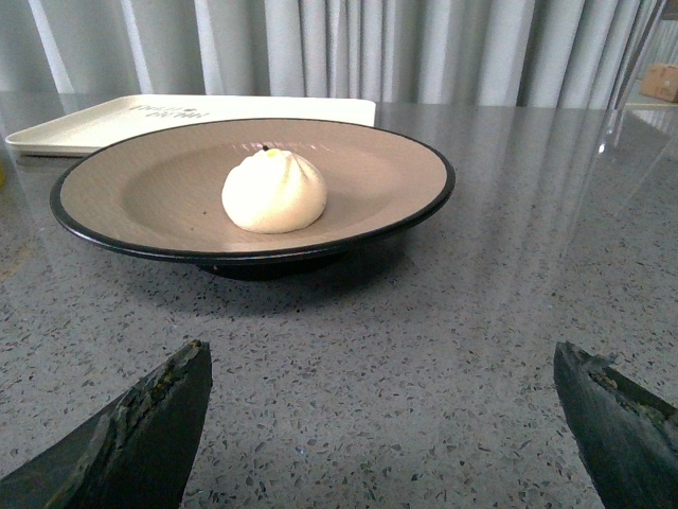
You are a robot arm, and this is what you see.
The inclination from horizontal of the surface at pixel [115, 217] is 29 deg.
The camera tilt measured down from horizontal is 30 deg.
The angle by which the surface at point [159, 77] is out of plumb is 2 deg.
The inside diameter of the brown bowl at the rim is 203 mm.
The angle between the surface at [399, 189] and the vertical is 60 deg.
